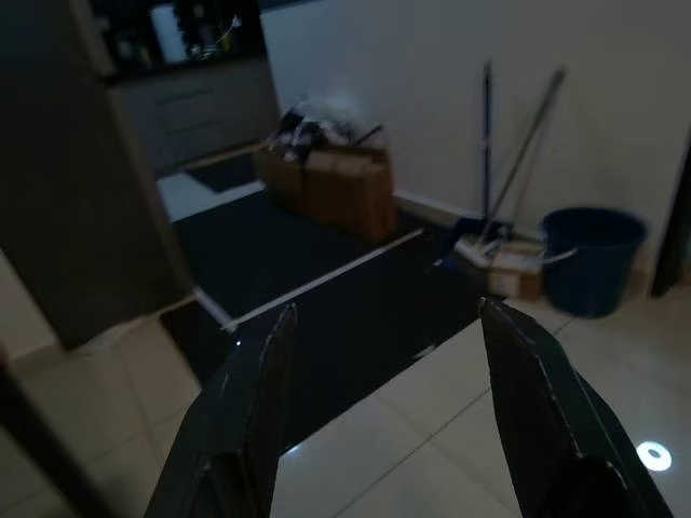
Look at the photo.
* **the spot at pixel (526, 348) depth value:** 8.4 cm
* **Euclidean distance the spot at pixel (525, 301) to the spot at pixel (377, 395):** 58.9 cm
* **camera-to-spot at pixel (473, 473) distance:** 95.5 cm
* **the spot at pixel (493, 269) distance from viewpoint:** 140.5 cm
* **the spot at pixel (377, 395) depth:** 115.6 cm
